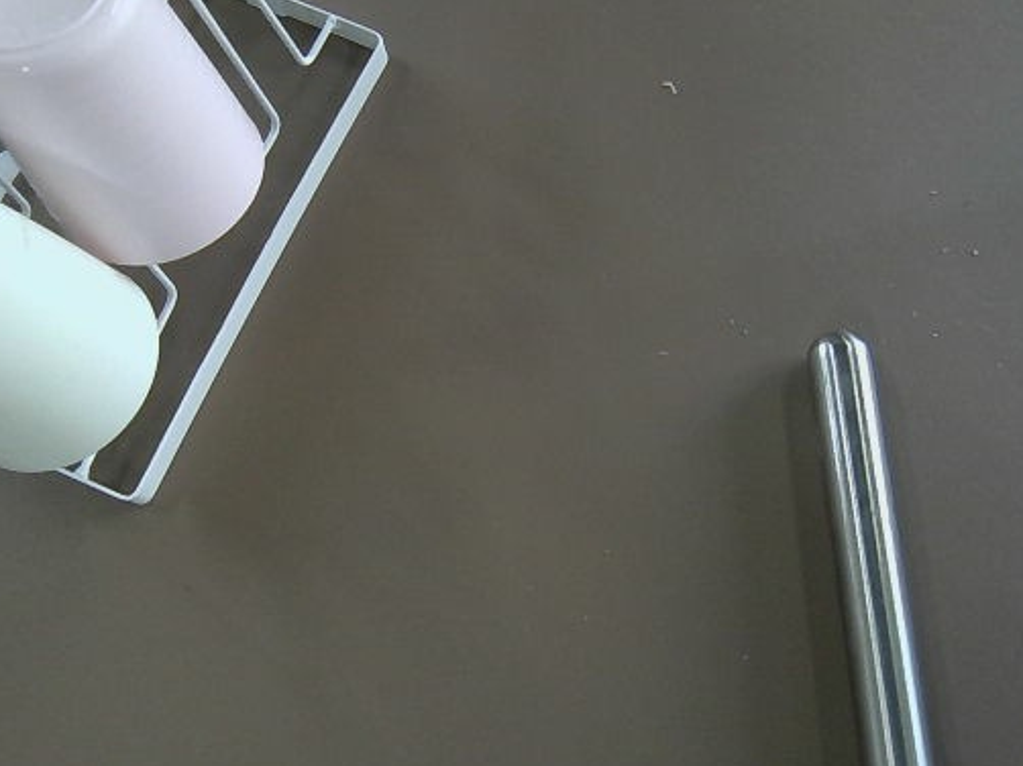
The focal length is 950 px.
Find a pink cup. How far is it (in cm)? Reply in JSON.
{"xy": [129, 137], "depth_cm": 27.6}
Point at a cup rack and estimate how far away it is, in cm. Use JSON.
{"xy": [351, 31], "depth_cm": 42.9}
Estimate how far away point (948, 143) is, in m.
0.413
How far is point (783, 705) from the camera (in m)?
0.358
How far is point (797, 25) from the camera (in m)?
0.430
